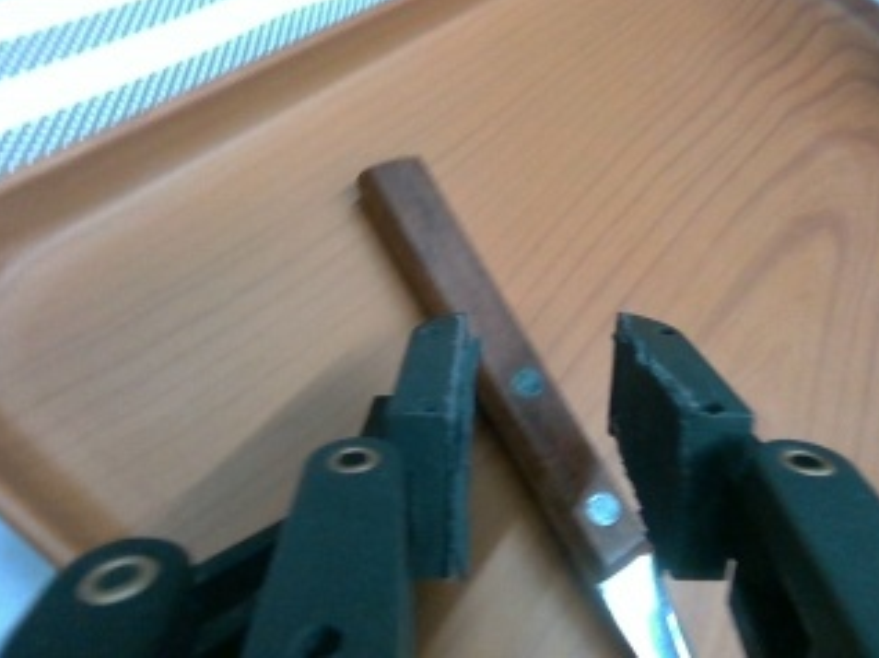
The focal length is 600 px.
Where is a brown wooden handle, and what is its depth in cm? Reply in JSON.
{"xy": [598, 526], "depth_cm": 11.4}
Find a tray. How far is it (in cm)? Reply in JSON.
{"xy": [728, 167], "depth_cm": 20.0}
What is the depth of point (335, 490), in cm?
6.3
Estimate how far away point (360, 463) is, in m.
0.069
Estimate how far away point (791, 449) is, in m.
0.071
